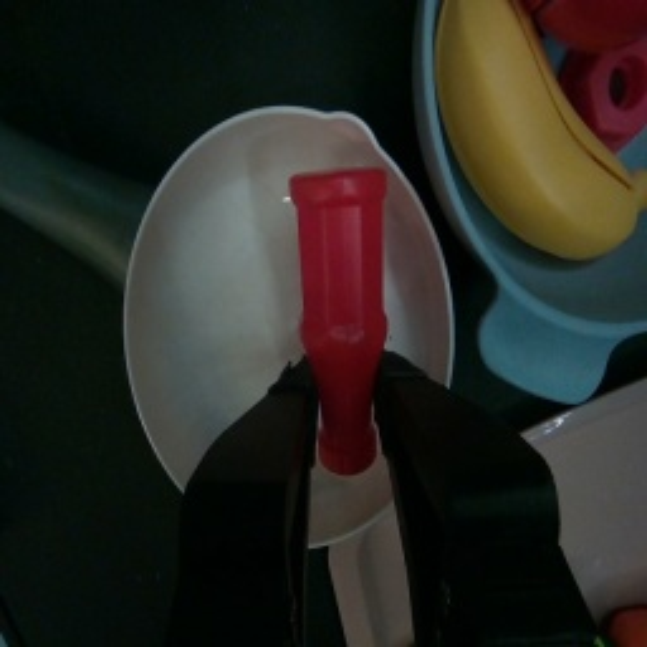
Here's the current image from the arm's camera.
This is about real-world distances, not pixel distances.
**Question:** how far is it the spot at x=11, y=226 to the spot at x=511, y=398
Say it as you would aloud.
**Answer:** two hundred forty-five millimetres

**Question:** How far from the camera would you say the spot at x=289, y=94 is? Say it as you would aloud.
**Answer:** one hundred seventy-three millimetres

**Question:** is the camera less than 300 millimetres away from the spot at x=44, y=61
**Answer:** yes

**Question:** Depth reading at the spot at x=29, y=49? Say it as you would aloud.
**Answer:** one hundred sixty-nine millimetres

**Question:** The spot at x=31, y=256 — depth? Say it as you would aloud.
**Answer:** one hundred eighty-one millimetres

